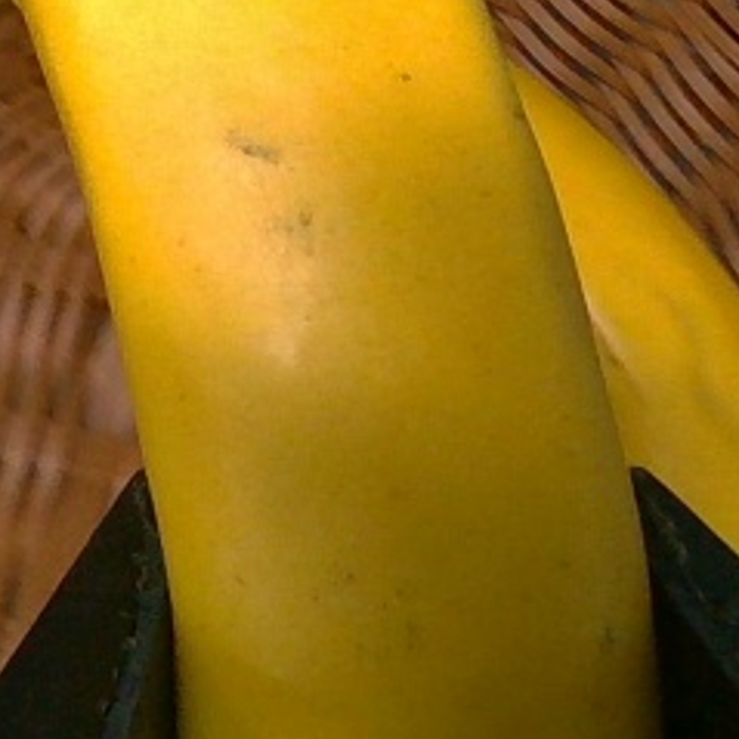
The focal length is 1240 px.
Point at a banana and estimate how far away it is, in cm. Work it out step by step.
Pixel: (276, 177)
Edges: (101, 247), (541, 159)
Size in the image = √((541 - 101)² + (247 - 159)²) = 449 px
Real size ≈ 3.1 cm
Depth = focal length · real size / size in the image = 1240 · 3.1 / 449 = 8.6 cm
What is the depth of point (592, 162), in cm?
20.0
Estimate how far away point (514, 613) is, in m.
0.074
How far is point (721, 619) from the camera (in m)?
0.077
